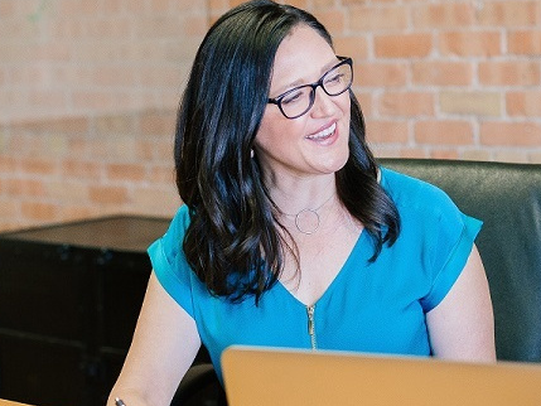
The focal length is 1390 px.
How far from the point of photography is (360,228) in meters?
2.16

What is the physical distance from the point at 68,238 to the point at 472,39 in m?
1.22

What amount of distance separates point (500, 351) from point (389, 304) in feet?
0.77

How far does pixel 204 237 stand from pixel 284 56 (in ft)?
0.99

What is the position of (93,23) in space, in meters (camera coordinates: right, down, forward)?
(-0.54, -0.55, 4.30)

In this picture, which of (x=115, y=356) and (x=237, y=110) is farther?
(x=115, y=356)

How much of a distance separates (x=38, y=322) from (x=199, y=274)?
6.23 feet

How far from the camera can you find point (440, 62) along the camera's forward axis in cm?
356

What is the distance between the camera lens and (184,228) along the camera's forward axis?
2.19 meters

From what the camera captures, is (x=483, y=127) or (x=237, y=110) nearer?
(x=237, y=110)

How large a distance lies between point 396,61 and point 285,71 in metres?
1.65

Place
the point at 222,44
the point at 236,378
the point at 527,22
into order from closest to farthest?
the point at 236,378, the point at 222,44, the point at 527,22

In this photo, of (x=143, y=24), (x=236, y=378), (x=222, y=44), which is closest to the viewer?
(x=236, y=378)

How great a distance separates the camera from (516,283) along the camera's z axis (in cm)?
221

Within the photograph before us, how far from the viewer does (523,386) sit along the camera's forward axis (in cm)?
112

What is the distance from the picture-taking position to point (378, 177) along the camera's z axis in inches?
86.2

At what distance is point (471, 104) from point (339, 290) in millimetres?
1513

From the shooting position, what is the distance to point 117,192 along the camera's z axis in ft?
14.2

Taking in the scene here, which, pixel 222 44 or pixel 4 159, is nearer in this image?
pixel 222 44

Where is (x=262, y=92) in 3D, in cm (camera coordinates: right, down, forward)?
(-1, -16, 204)

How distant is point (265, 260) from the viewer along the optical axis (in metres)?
2.10

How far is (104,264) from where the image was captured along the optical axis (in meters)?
3.67

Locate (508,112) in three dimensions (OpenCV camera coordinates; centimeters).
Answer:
(59, -22, 343)
